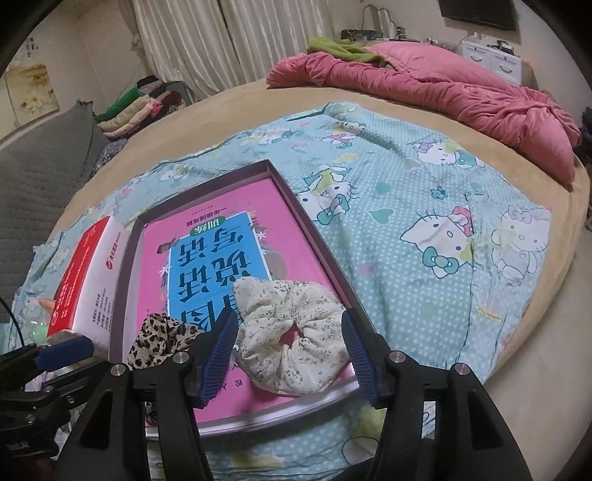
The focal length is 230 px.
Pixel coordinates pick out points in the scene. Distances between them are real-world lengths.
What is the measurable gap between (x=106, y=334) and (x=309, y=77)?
1042 millimetres

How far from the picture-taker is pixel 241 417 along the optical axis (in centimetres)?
13.3

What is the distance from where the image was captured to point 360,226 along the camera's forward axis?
0.226m

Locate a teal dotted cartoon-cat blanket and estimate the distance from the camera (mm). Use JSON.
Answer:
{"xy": [426, 178], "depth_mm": 252}

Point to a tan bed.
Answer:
(545, 290)

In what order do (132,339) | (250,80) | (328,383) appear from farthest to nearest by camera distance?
(250,80) → (132,339) → (328,383)

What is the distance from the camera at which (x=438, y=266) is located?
18.1 cm

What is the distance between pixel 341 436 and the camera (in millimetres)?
118

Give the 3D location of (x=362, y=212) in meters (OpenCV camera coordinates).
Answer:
(0.076, -0.044, 0.239)

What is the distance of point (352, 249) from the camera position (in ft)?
0.683

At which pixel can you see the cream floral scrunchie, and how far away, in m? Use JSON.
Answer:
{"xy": [292, 333], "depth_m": 0.165}

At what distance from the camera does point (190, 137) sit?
0.630m

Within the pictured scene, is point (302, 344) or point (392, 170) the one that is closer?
point (302, 344)

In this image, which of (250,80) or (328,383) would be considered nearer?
(328,383)

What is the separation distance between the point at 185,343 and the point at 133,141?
1.486m

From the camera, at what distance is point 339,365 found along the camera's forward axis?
5.36 inches

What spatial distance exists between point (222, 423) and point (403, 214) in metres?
0.260

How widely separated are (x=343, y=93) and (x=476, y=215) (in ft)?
2.151

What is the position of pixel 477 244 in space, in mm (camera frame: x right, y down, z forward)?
(193, -10, 179)

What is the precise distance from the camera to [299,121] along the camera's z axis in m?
0.485
